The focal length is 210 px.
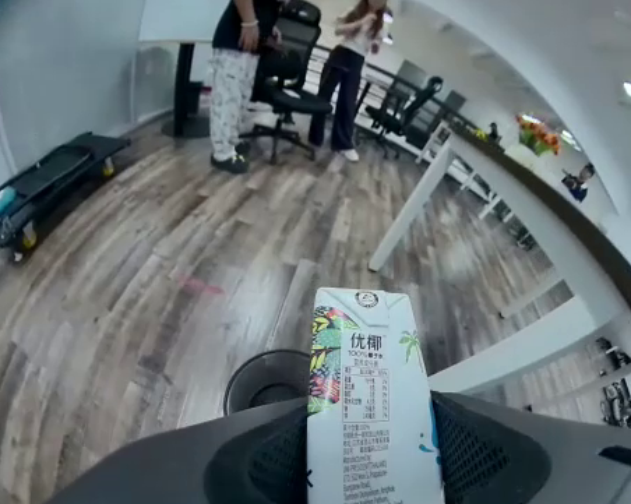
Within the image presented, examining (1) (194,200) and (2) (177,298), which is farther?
(1) (194,200)

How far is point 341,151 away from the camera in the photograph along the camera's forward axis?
2.112 meters

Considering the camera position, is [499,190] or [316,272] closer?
[499,190]

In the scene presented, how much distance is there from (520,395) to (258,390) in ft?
4.447

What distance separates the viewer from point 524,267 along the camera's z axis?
1.817m

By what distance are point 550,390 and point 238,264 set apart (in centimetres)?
211.3

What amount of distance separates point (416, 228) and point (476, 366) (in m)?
1.408

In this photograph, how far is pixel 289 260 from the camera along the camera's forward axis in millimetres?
989

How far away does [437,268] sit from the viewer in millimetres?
1235

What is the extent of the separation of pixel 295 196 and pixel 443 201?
1.783m

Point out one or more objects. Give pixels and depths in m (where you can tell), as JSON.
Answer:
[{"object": "bin", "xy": [260, 377]}, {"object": "carton", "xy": [370, 422], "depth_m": 0.060}]

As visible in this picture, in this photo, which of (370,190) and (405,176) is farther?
(405,176)

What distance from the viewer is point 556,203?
175 millimetres

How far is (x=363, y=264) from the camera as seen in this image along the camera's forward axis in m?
1.084

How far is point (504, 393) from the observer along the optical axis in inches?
25.66

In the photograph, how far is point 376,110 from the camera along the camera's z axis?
2360 millimetres

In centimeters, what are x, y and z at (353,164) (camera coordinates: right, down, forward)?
(34.2, -86.9, 203.4)

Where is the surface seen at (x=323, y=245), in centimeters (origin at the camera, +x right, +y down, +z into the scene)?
(3.9, -3.7, 111.3)
